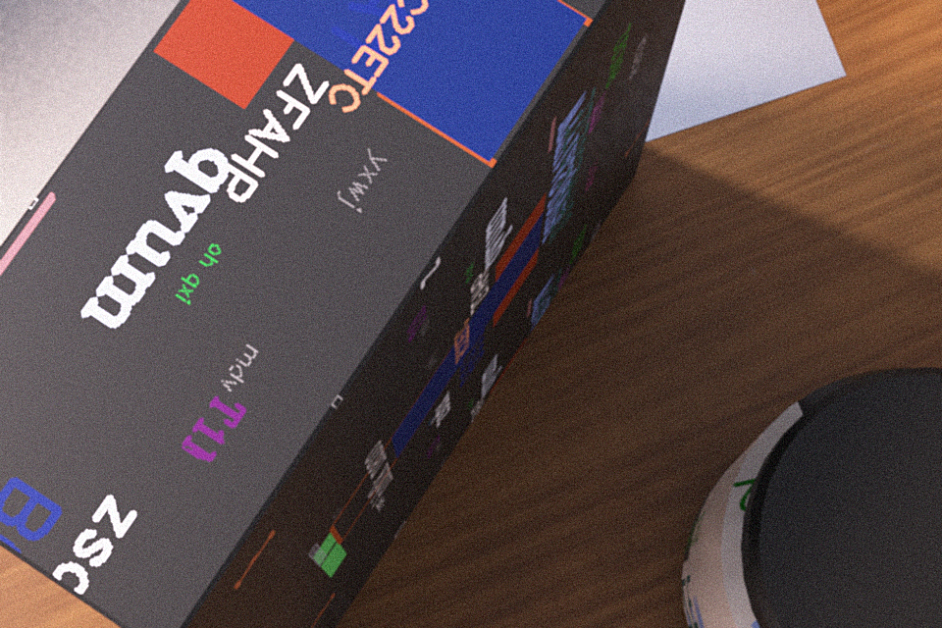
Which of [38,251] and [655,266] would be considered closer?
[38,251]

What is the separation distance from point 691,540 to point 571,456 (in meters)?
0.041

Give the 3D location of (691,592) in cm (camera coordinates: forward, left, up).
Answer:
(46.9, -5.4, -6.8)

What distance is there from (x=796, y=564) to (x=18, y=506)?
0.560 ft

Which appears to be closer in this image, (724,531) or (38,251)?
(38,251)

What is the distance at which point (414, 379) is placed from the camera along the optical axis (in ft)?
1.160

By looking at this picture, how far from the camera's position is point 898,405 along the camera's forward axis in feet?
1.304

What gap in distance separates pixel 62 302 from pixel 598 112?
0.398ft

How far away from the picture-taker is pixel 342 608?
47.9 centimetres

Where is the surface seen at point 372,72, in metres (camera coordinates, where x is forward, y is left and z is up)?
(0.303, 0.016, 0.038)

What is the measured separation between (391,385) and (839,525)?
4.44 inches

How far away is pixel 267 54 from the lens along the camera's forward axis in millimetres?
304

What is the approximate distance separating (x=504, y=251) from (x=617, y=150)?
3.35 inches

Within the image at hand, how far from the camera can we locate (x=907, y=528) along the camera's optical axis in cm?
39.2

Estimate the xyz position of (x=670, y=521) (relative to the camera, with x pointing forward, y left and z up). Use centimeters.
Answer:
(49.7, -5.2, -5.4)

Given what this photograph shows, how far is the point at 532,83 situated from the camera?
30.3 centimetres

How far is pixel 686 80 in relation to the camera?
1.716 ft

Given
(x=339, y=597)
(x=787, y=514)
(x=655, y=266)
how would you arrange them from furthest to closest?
1. (x=655, y=266)
2. (x=339, y=597)
3. (x=787, y=514)

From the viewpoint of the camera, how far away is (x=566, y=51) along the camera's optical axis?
0.304 metres

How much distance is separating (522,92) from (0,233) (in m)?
0.251

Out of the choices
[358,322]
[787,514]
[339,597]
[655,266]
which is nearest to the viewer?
[358,322]

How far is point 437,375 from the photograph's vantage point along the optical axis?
0.380m

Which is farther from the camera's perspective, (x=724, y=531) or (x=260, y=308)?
(x=724, y=531)
